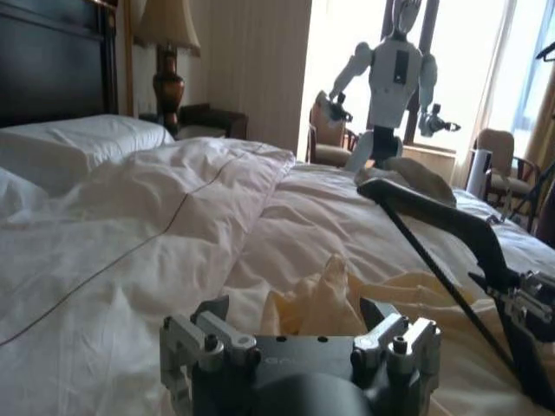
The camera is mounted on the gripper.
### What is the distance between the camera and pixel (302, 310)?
0.44 m.

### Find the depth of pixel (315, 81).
3.86 m.

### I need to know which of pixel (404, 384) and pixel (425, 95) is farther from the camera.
Pixel (425, 95).

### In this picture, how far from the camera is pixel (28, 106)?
1.22 m.

